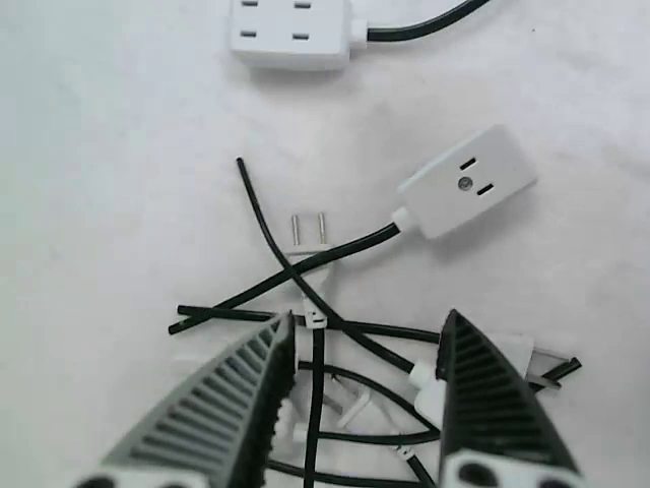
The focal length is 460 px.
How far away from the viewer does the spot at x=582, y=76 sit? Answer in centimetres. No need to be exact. 17 cm
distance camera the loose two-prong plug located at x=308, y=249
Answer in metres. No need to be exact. 0.20 m
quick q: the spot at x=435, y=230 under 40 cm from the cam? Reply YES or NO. YES
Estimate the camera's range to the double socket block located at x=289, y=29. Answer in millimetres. 178 mm
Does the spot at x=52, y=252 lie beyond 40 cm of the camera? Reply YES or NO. NO
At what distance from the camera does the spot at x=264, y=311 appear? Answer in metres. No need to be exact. 0.21 m
